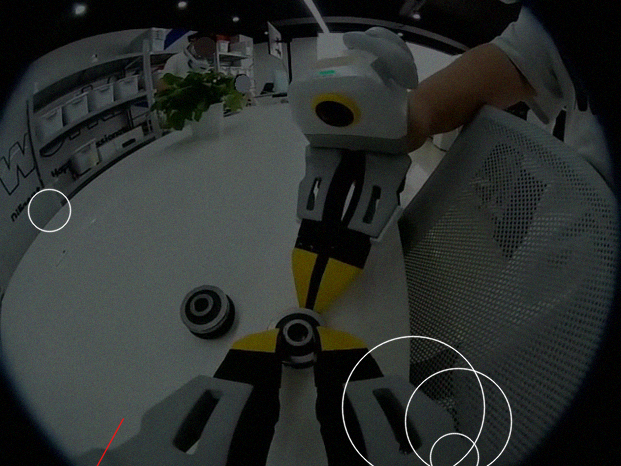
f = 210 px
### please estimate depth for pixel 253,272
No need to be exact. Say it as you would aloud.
eighteen centimetres

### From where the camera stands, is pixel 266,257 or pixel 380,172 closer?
pixel 380,172

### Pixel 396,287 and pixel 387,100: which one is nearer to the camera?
pixel 387,100

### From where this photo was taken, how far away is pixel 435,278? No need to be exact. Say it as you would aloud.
eighteen centimetres

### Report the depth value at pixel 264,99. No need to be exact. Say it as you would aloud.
one hundred sixty-nine centimetres

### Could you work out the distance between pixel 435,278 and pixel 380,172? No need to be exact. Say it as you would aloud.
thirteen centimetres

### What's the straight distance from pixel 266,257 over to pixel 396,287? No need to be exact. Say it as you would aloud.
twelve centimetres

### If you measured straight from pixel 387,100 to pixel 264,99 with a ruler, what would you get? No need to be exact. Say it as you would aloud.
two hundred eleven centimetres

